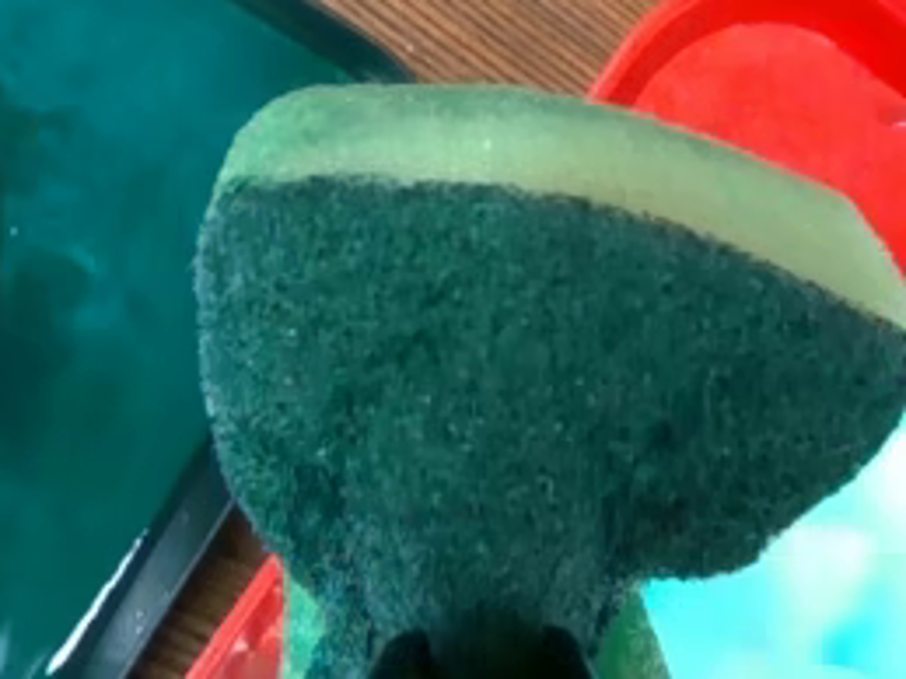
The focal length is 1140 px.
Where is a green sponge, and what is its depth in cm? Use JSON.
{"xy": [561, 362], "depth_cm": 9.2}
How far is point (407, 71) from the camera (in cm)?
25.9
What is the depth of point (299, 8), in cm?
25.2
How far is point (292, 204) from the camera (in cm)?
9.1
